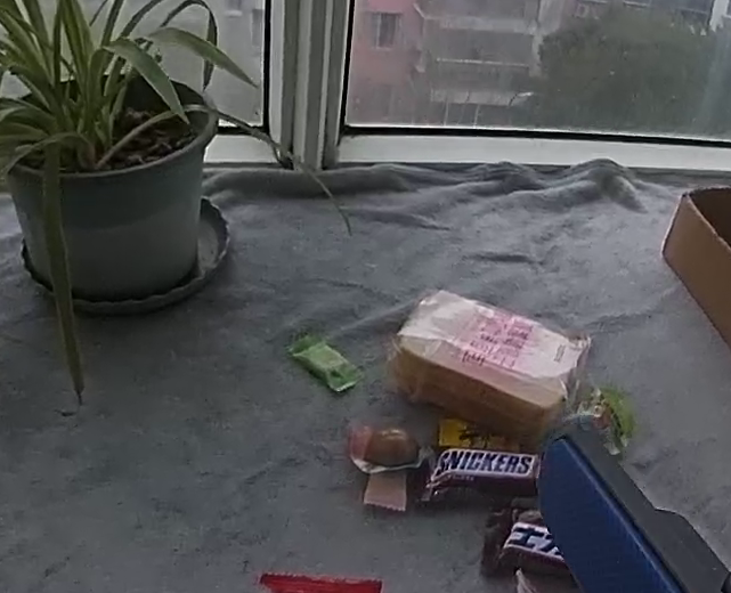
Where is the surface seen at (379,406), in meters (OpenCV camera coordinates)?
(0.009, 0.064, 0.409)

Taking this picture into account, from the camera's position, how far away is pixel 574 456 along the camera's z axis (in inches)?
4.19

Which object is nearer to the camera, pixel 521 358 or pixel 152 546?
pixel 152 546

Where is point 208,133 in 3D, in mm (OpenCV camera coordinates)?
(-94, -97, 406)

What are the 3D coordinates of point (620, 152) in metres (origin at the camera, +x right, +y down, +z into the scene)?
(0.261, -0.138, 0.665)

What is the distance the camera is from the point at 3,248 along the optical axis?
47.2 centimetres

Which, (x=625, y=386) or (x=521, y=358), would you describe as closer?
(x=521, y=358)

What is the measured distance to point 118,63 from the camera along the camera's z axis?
1.226 feet

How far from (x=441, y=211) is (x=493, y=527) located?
0.972 ft

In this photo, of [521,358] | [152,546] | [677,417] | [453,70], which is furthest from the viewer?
[453,70]

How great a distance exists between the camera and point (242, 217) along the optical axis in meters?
0.538

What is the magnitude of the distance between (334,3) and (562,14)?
22.5 cm

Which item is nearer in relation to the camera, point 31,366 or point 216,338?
point 31,366

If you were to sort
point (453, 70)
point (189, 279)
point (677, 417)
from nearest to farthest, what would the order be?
point (677, 417)
point (189, 279)
point (453, 70)

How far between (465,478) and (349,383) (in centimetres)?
9.8

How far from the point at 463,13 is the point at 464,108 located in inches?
3.66

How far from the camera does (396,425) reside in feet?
1.304

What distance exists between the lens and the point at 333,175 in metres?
0.576

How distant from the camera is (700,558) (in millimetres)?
82

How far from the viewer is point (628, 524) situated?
0.090 metres

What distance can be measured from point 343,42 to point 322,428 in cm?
30.6

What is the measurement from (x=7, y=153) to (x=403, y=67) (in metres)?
0.372

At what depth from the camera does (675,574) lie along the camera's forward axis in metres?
0.079
